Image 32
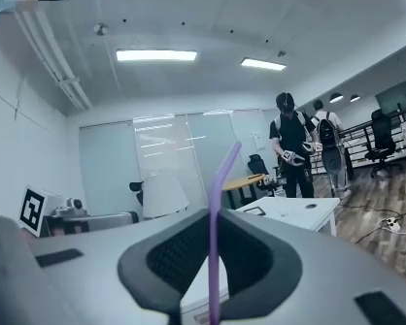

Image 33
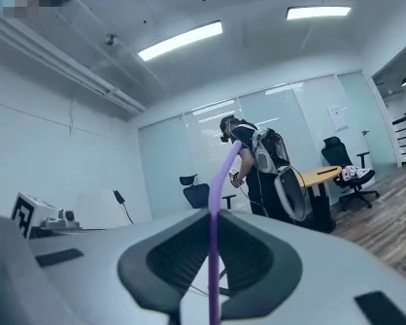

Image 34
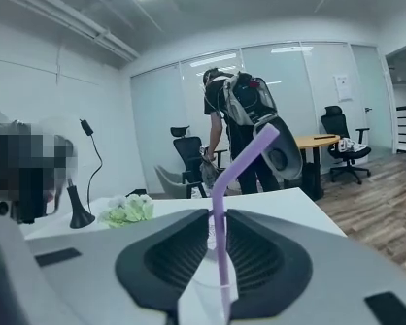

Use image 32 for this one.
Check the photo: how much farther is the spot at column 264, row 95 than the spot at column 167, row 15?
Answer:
2.16 m
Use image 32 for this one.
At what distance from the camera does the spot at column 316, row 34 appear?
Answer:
2.23 m
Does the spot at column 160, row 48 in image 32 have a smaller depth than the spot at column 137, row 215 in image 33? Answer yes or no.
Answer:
Yes
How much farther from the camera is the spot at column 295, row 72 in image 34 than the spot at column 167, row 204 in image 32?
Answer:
1.19 m
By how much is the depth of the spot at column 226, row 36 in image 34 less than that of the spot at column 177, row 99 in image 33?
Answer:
0.88 m
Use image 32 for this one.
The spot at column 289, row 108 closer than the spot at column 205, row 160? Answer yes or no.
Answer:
Yes
